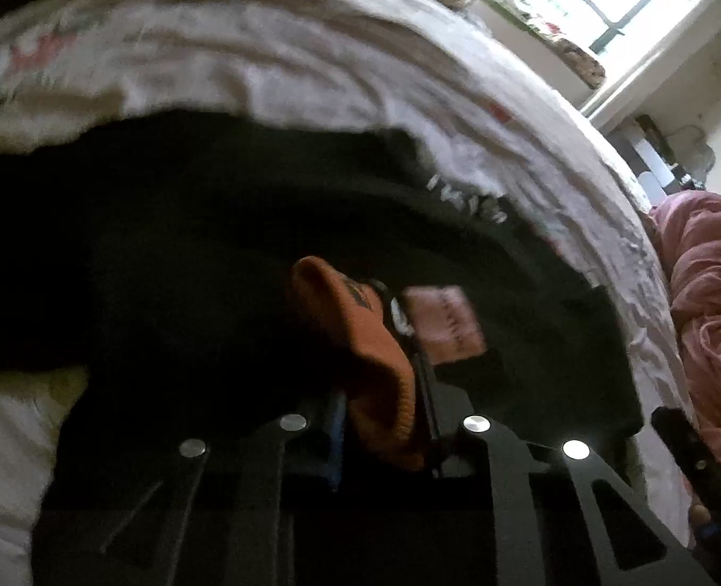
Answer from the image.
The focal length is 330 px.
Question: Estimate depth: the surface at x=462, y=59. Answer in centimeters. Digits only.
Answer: 56.2

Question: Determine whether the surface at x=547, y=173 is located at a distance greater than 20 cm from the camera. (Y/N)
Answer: Y

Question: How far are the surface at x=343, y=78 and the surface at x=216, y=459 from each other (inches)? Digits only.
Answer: 12.7

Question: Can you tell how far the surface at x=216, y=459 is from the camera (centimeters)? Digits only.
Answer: 6.8

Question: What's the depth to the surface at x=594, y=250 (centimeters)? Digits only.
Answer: 35.6

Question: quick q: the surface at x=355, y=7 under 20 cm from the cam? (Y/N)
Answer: N

